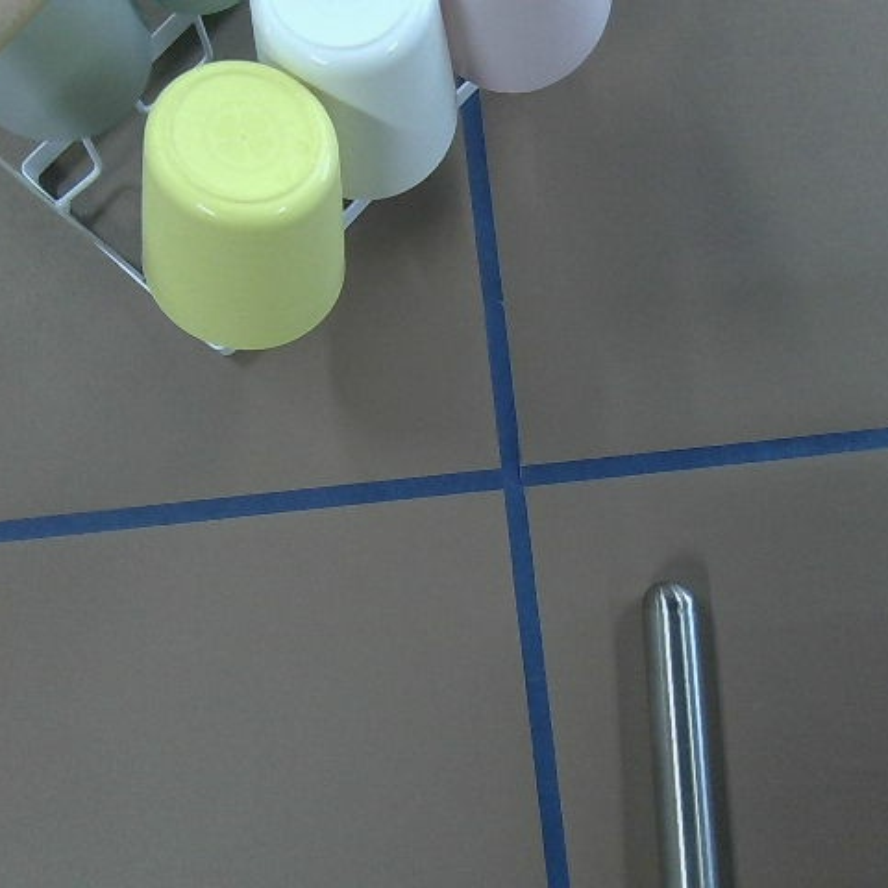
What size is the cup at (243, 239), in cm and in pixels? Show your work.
Actual size ≈ 9.7 cm
Edges: (243, 61), (243, 348)
Size in the image = 348 − 61 = 287 px
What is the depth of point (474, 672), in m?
0.396
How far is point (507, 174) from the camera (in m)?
0.417
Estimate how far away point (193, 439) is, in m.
0.405
